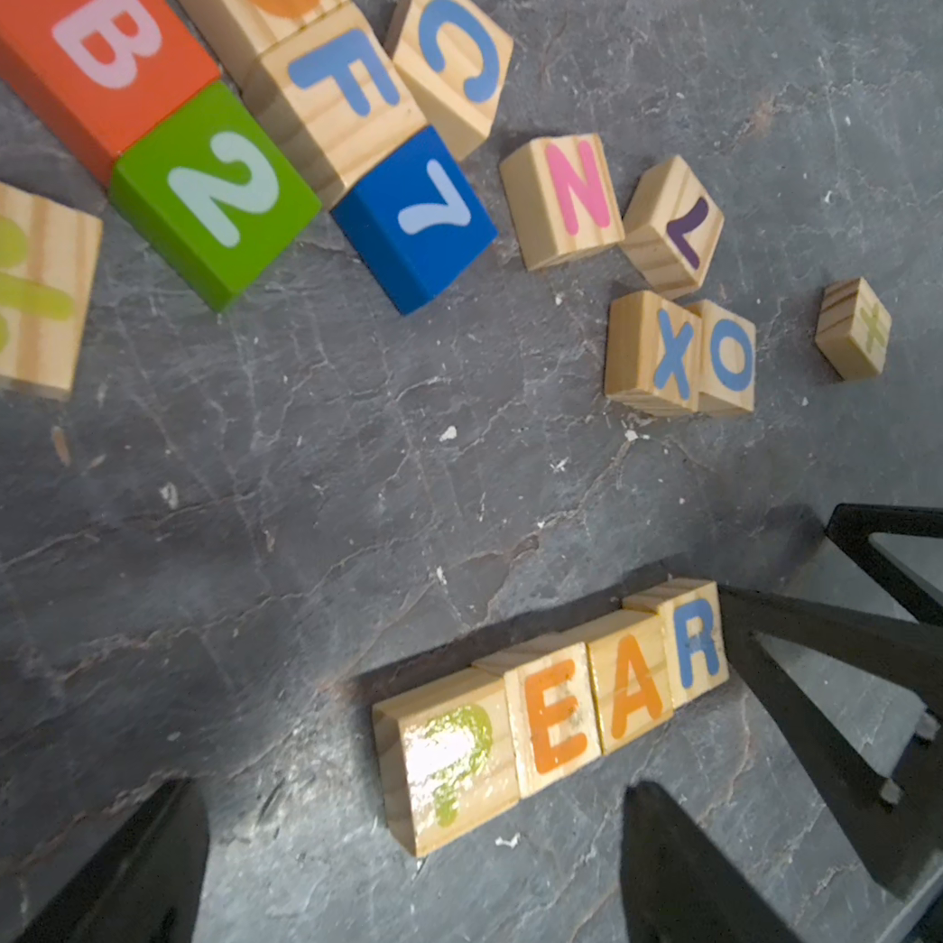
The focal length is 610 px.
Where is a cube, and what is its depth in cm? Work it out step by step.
Pixel: (210, 189)
Endpoints: (156, 248), (271, 141)
Size in the image = sqrt((271 - 156)^2 + (248 - 141)^2) = 157 px
True size: about 3.1 cm
Distance from the camera = focal length * true size / size in the image = 610 * 3.1 / 157 = 12.0 cm
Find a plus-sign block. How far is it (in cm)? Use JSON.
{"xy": [854, 333], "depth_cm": 25.0}
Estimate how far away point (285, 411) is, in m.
0.139
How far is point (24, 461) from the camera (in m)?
0.113
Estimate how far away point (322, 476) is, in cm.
14.3
